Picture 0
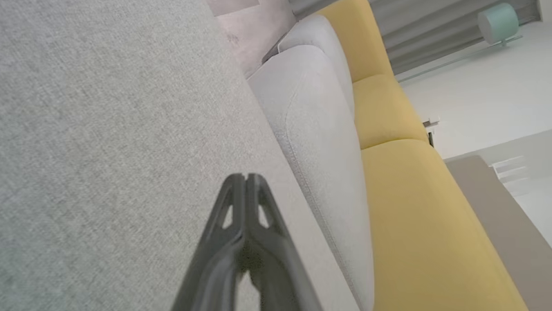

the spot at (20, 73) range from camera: 4.9 inches
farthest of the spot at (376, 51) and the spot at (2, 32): the spot at (376, 51)
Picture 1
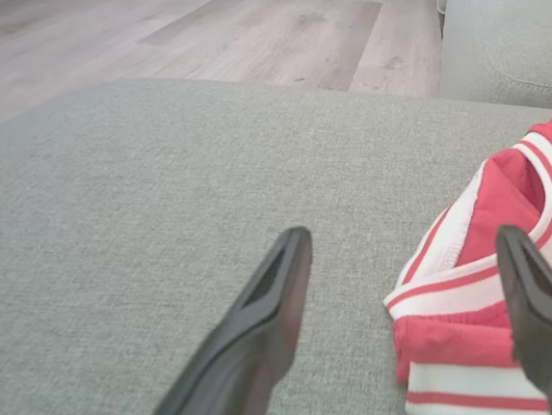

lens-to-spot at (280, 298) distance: 3.4 inches
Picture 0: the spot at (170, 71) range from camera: 8.9 inches
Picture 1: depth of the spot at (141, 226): 9.9 inches
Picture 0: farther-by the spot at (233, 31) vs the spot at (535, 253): 13.1 inches
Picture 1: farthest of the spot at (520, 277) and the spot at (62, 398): the spot at (62, 398)
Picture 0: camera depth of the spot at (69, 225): 4.9 inches
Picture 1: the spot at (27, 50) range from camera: 64.4 inches
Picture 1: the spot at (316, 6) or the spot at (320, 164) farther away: the spot at (316, 6)
